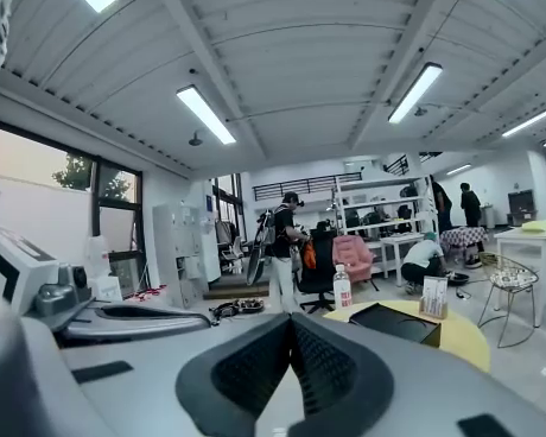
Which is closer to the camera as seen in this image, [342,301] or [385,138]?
[342,301]

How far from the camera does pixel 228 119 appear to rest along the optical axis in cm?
248.4

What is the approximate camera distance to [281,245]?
79.36 inches

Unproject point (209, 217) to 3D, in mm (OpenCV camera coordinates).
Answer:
(-1722, -23, 4814)

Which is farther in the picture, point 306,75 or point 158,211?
point 158,211

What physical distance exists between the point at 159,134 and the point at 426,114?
4607 millimetres

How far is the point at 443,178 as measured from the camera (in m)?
4.255

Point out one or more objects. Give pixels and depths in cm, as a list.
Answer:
- box (395, 322): 39.9 cm

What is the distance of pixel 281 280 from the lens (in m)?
2.005

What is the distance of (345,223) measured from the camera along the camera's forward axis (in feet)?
9.812

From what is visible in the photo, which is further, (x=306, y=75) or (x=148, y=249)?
(x=148, y=249)

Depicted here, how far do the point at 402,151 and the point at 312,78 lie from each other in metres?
2.840

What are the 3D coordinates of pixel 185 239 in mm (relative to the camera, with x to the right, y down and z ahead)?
(-1612, 369, 3191)

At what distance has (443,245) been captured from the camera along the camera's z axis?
108.81 inches

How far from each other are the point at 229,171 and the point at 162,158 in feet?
4.706

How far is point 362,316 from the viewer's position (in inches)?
19.04

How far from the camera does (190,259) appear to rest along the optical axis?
3.090 metres

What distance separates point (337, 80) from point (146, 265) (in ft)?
13.406
